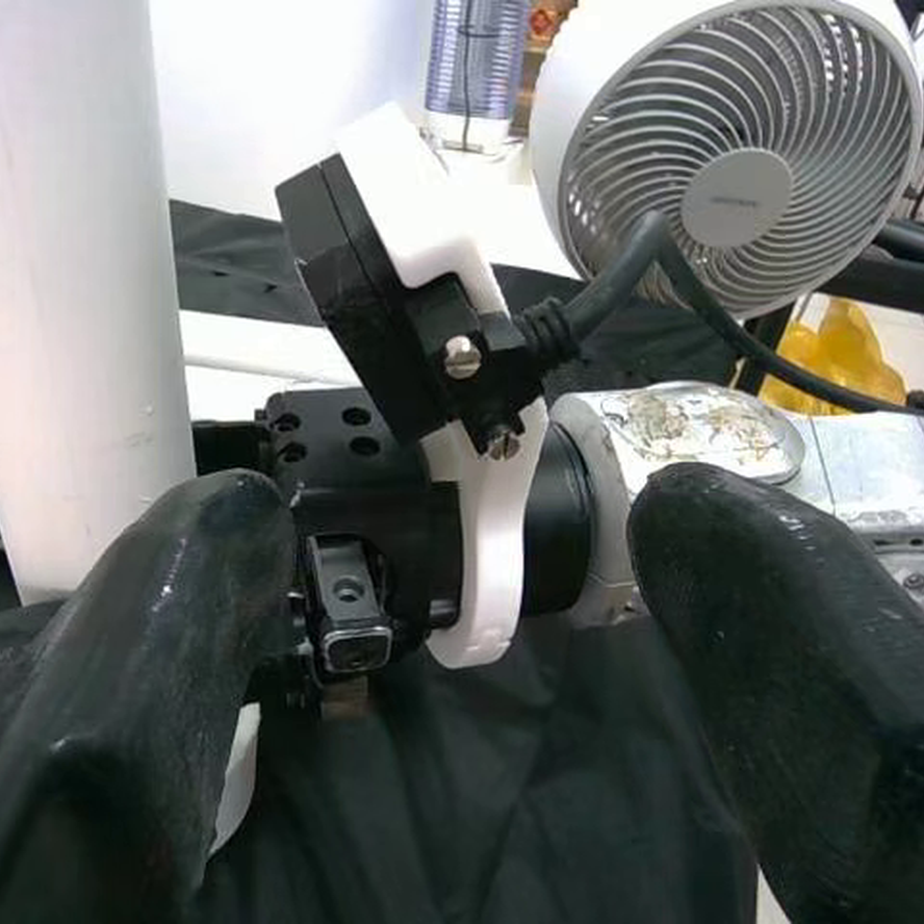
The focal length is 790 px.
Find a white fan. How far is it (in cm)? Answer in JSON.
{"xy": [732, 174], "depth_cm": 51.9}
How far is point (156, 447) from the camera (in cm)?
14.6
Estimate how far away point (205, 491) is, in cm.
9.0
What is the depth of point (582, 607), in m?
0.18
